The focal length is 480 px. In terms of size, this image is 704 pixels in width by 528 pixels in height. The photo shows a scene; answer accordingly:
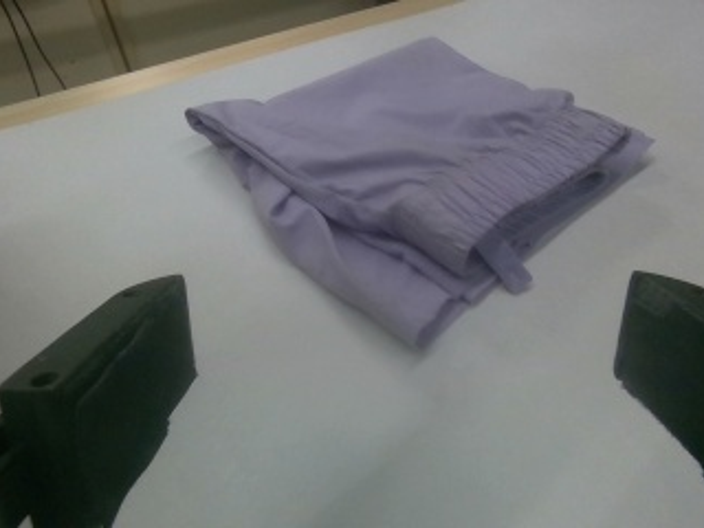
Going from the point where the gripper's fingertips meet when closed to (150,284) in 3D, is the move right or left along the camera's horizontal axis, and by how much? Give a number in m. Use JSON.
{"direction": "left", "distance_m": 0.048}

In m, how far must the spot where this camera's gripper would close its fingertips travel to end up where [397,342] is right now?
0.083

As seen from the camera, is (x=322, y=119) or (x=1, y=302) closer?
(x=1, y=302)

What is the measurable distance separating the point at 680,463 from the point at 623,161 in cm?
16.8

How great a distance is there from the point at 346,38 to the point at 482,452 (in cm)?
38.3

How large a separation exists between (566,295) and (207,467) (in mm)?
158

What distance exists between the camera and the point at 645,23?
1.421 ft

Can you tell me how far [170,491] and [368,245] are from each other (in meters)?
0.131

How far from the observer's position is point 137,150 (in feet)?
1.005

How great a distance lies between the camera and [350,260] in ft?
0.742

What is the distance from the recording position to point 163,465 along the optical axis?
0.161 meters

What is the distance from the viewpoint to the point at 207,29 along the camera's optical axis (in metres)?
1.428

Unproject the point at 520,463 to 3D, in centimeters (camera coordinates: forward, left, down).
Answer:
(15.6, -5.5, 6.5)

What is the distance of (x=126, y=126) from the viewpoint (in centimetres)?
32.9

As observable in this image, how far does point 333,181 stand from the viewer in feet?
0.768

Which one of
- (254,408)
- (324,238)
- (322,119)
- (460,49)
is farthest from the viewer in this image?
(460,49)

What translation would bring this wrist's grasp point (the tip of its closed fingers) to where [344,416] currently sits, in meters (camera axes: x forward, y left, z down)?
(0.057, 0.013, 0.047)

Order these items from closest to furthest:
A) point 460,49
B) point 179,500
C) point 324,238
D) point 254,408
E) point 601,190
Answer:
point 179,500
point 254,408
point 324,238
point 601,190
point 460,49

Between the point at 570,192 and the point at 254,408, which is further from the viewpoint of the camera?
the point at 570,192

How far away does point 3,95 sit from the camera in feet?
3.817

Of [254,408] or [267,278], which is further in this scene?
[267,278]

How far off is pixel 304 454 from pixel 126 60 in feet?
4.821

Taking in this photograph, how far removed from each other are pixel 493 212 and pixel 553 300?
0.046m

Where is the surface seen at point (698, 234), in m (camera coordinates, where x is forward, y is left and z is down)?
(0.230, -0.170, -0.015)

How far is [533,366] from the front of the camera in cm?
18.1

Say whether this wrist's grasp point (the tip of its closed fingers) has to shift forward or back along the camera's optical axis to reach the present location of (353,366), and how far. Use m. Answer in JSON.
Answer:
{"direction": "forward", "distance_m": 0.072}

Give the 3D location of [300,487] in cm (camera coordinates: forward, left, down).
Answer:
(15.4, 1.7, 7.2)
